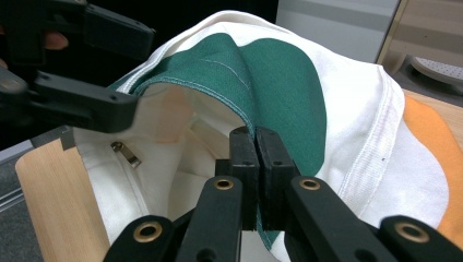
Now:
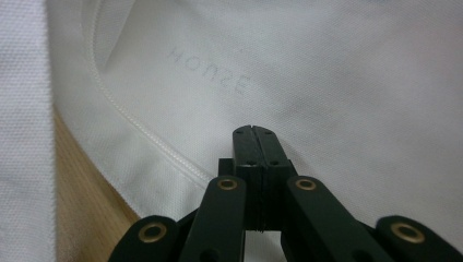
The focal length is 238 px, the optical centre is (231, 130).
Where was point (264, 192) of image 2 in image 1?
moved
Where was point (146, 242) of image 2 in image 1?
on the gripper
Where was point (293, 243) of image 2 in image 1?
on the gripper
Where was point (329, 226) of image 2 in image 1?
on the gripper
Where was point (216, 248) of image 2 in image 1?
on the gripper
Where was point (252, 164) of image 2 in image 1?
on the gripper
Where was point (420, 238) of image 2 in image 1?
on the gripper
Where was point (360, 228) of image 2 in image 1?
on the gripper
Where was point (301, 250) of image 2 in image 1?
on the gripper
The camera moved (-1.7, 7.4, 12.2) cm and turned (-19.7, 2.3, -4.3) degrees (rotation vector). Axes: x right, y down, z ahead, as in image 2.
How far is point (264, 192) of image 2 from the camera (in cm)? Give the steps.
Match in image 1: it moved, so can't triangulate
Estimated depth ≈ 7.8 cm
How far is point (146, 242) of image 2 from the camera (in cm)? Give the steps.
Match in image 1: it moves with the camera, so can't triangulate
Estimated depth ≈ 5.2 cm
